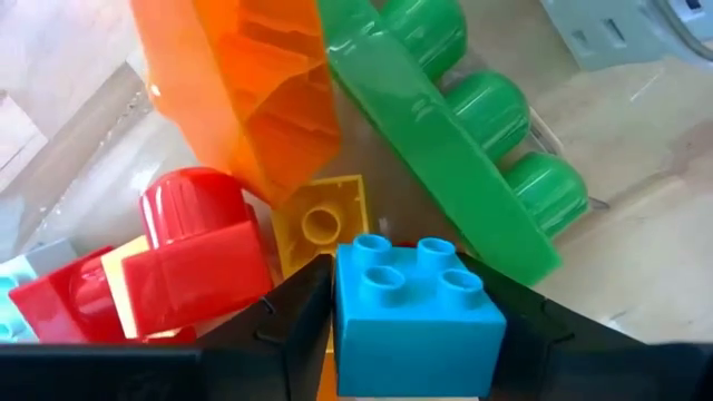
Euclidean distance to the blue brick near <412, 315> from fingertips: 0.040 metres
